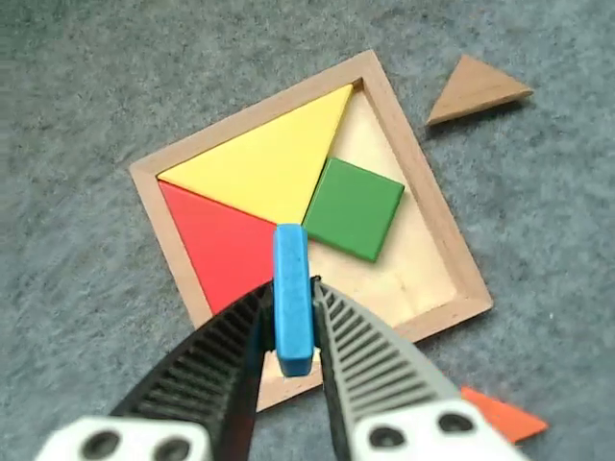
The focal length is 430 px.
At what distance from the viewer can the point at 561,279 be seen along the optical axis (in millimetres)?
189

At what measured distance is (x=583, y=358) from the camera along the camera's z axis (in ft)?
0.610

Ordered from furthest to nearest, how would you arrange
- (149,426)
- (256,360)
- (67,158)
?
(67,158) > (256,360) > (149,426)

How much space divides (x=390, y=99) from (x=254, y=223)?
80 mm

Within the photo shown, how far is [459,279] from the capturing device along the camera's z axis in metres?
0.189

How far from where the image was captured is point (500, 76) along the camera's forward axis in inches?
7.31

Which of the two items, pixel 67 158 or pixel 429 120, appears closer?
pixel 429 120

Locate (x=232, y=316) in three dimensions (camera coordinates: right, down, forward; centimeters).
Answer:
(-1.9, 2.2, 11.0)

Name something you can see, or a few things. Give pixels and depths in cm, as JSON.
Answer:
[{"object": "yellow triangle", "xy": [270, 163], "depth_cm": 19.0}, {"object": "red triangle", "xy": [226, 250], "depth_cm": 18.9}, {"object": "green square", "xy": [355, 207], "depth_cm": 18.6}, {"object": "square wooden tray", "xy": [430, 190], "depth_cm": 18.6}, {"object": "wooden triangle", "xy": [476, 88], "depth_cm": 18.6}]

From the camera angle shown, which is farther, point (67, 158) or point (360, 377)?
point (67, 158)

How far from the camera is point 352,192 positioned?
187 mm

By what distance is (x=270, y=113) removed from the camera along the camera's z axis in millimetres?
192

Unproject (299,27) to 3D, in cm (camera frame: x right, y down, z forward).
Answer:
(-0.3, -9.5, 20.4)

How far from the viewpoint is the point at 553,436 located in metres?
0.185

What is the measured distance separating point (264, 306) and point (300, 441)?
4.17 inches

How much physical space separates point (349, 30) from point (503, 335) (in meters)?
0.154

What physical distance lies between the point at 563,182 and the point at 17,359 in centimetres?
26.0

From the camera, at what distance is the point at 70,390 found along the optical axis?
19.9cm
